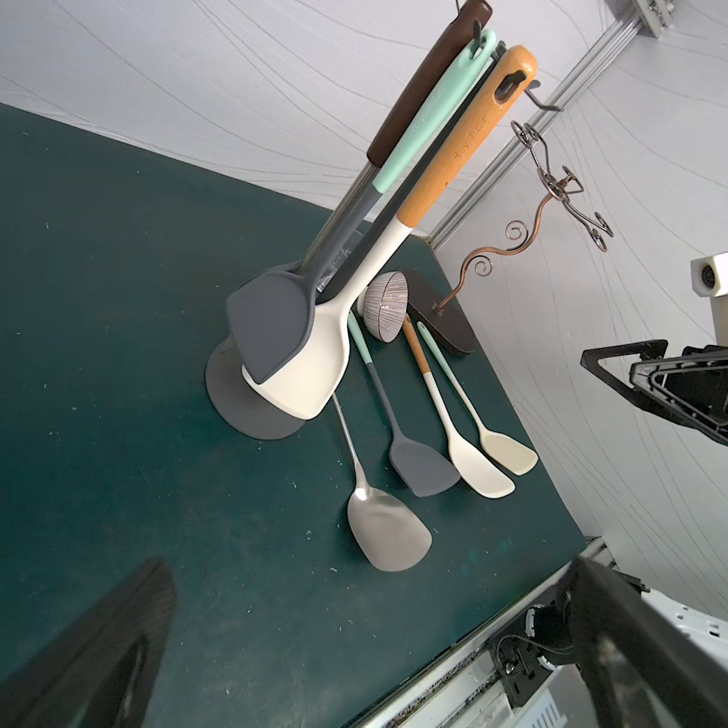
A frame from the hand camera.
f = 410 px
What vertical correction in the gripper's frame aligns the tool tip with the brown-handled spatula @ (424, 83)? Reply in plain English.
Shift 11.4 cm up.
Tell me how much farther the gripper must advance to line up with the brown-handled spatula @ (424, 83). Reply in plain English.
Around 25.5 cm forward.
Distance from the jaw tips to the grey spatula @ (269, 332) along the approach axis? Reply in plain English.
28.6 cm from the fingertips.
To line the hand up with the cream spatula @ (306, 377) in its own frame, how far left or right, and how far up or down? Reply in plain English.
Move 6.2 cm left and 11.0 cm down.
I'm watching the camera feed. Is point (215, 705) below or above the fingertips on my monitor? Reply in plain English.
In the picture, point (215, 705) is below the fingertips.
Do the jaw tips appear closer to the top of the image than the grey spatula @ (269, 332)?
No.
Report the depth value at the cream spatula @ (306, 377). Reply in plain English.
39.2 cm from the camera.
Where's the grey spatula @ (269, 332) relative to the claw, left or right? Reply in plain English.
Pretty sure it's left.
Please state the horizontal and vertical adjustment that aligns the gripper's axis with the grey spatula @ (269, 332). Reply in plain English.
Move the gripper 9.4 cm left and 6.9 cm down.
